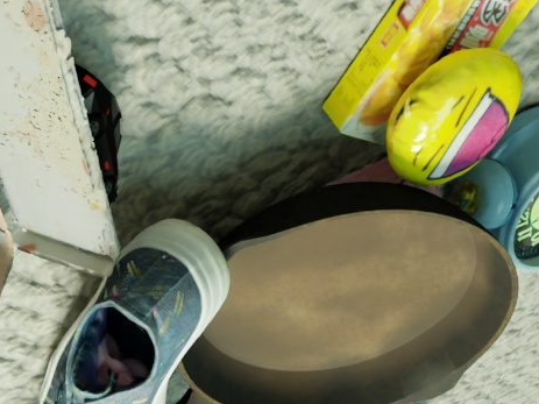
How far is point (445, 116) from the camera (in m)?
0.618
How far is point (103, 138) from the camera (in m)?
0.541
